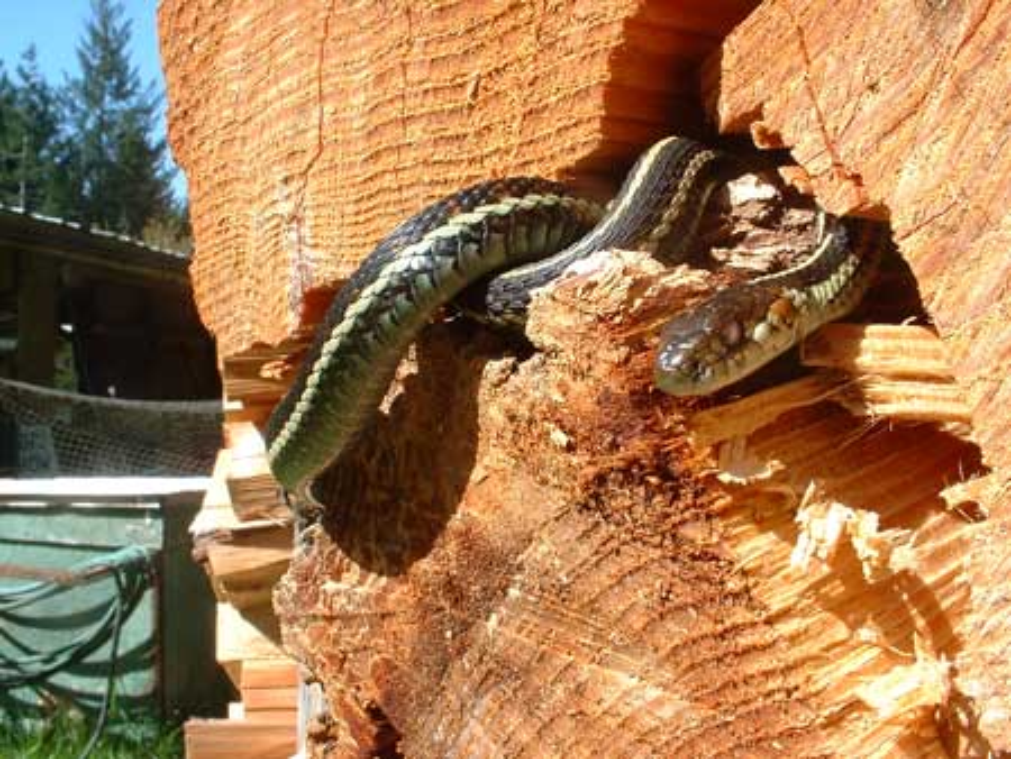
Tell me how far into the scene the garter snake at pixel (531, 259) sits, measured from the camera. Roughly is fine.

The depth is 0.49 meters.

